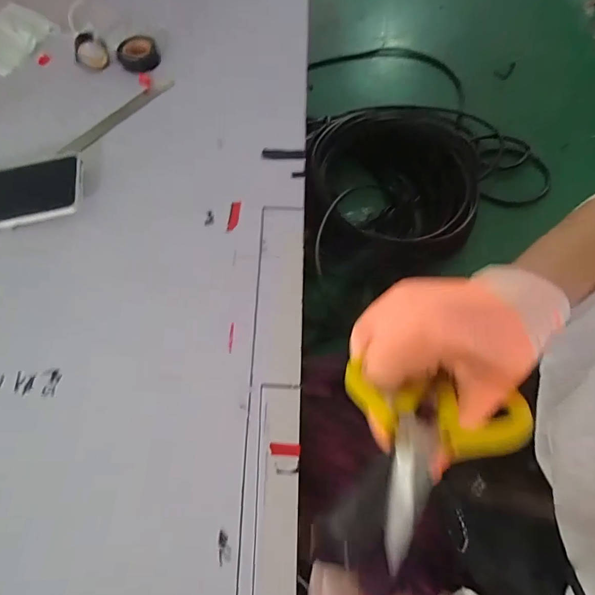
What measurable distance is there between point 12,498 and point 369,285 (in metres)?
0.887

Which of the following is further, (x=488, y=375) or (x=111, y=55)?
(x=111, y=55)

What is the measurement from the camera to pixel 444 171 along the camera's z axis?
128.6 cm

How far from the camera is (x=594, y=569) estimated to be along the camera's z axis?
0.254m

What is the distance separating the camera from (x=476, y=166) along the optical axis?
1.301 metres

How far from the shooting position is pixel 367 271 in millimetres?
1097

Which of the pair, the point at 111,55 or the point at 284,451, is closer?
the point at 284,451

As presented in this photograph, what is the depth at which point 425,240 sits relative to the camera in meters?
1.066

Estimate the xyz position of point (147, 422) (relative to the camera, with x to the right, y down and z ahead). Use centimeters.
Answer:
(-20.5, 16.8, 52.6)

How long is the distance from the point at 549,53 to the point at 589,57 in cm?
15.2

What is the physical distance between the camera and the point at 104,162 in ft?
1.469

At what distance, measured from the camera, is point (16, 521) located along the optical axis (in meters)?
0.435

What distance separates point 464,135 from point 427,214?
11.80 inches

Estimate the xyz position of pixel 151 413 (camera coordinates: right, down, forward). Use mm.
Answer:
(-202, 157, 532)

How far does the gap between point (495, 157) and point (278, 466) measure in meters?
1.315

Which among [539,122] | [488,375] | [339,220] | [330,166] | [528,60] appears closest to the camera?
[488,375]

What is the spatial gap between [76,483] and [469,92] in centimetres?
197.6

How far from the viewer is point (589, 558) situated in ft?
0.844

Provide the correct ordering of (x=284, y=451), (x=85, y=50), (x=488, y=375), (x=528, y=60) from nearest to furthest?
(x=488, y=375)
(x=284, y=451)
(x=85, y=50)
(x=528, y=60)

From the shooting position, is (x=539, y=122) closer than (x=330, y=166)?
No

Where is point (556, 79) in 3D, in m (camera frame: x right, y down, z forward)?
(1.050, -0.896, 1.653)

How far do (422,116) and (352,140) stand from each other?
0.293 metres

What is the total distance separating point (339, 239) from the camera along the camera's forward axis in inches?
41.82
